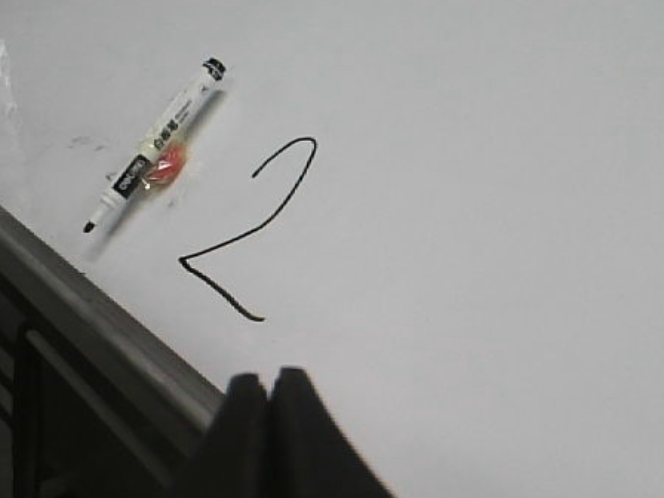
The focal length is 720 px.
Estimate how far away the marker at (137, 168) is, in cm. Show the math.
Real span: about 13.4 cm
Opposite edges: (91, 230), (219, 61)
Apparent span = sqrt((219 - 91)^2 + (230 - 61)^2) = 212 px
Distance from the camera = focal length * real span / apparent span = 720 * 13.4 / 212 = 45.5 cm
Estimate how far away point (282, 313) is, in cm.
36.8
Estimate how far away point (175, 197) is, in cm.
45.4
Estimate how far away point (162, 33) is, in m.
0.56
